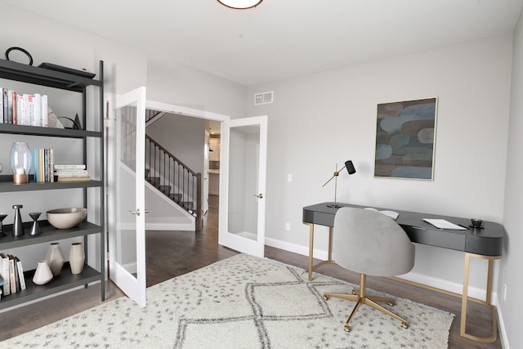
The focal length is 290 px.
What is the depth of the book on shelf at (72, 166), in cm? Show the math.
Edge pixels: (54, 167), (85, 166)
Actual span ≈ 28.6 cm
Span in the image = √((85 - 54)² + (167 - 166)²) = 31 px
Distance from the camera = focal length · actual span / span in the image = 290 · 28.6 / 31 = 267.5 cm
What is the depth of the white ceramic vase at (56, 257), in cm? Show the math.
Edge pixels: (50, 244), (60, 273)
Actual span ≈ 27.9 cm
Span in the image = √((60 - 50)² + (273 - 244)²) = 31 px
Distance from the camera = focal length · actual span / span in the image = 290 · 27.9 / 31 = 261.0 cm
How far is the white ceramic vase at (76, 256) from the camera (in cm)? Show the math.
Edge pixels: (77, 242), (77, 274)
Actual span ≈ 30.1 cm
Span in the image = 274 - 242 = 32 px
Distance from the camera = focal length · actual span / span in the image = 290 · 30.1 / 32 = 272.8 cm
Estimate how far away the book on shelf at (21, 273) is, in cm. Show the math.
Edge pixels: (17, 257), (23, 290)
Actual span ≈ 27.1 cm
Span in the image = √((23 - 17)² + (290 - 257)²) = 34 px
Distance from the camera = focal length · actual span / span in the image = 290 · 27.1 / 34 = 231.1 cm
